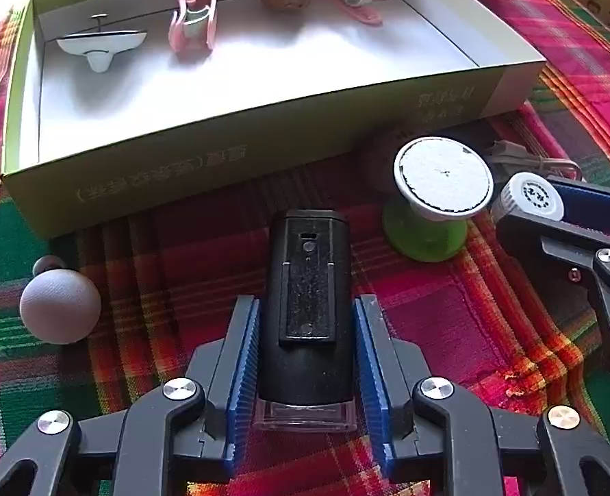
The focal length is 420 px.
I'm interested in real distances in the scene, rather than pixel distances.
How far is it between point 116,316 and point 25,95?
0.337ft

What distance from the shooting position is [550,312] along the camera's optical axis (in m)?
0.143

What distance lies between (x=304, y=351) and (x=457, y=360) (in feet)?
0.189

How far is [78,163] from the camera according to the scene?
110mm

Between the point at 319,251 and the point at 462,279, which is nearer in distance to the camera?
the point at 319,251

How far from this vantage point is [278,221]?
12.9 centimetres

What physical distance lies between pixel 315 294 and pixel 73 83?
0.519 ft

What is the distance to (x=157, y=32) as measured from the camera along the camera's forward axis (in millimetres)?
199

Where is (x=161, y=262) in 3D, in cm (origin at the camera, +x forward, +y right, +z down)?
(13.8, -4.8, 0.5)

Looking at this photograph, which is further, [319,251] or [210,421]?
[319,251]

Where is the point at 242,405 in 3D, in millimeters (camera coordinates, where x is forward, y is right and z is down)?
(84, -13, 33)

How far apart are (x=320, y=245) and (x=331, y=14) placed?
0.173 meters

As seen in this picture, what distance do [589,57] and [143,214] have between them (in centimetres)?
34.8

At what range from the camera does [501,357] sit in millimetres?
132

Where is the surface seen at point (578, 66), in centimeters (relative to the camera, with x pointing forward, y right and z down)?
(25.1, 21.2, -13.3)

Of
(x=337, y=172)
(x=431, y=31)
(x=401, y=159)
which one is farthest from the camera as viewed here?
(x=431, y=31)

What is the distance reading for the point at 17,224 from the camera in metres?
0.136

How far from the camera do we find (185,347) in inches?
4.87

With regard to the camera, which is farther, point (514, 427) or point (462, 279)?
point (462, 279)

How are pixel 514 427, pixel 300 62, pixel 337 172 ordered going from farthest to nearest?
pixel 300 62 → pixel 337 172 → pixel 514 427

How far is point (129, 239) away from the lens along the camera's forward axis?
0.140 metres

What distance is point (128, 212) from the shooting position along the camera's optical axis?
0.138 m

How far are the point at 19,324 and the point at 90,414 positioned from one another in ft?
0.134
